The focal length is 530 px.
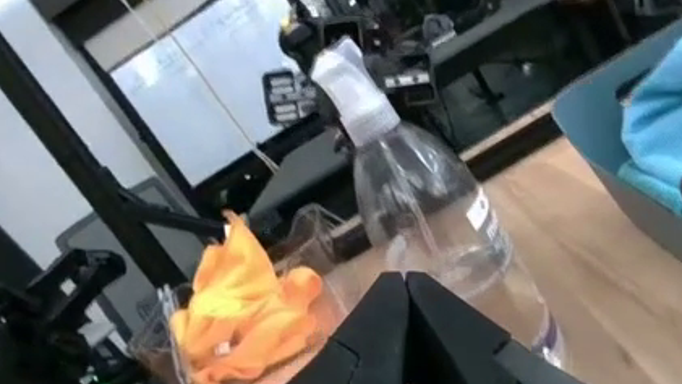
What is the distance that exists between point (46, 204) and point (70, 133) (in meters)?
2.615

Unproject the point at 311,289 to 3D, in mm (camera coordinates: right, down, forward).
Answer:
(-35, 117, 631)

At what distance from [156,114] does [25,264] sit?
1297mm

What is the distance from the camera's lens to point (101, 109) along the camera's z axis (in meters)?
3.653

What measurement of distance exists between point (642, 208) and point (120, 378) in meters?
0.791

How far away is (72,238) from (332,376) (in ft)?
7.507

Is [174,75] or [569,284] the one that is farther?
[174,75]

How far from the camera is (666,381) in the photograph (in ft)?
0.941

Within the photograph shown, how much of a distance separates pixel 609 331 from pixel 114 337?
1.847 m

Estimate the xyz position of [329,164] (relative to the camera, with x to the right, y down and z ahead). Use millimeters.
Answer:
(-24, -61, 1170)

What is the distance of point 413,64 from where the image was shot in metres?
0.570

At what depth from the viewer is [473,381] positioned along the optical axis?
62 millimetres

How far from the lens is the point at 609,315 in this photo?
1.178 ft

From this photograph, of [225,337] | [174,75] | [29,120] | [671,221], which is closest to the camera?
[671,221]

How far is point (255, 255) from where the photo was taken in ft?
2.078

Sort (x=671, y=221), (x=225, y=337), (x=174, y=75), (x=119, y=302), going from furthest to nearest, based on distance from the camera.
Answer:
(x=174, y=75), (x=119, y=302), (x=225, y=337), (x=671, y=221)

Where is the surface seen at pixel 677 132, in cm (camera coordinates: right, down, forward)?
(21.4, -3.8, 32.4)

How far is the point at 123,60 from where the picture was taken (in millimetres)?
3563

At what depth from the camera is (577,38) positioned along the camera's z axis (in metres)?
2.515

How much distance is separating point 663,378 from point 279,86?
435mm

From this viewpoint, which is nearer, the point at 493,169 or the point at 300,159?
the point at 493,169

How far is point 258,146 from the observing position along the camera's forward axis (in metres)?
3.579

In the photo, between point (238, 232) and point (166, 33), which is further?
point (166, 33)
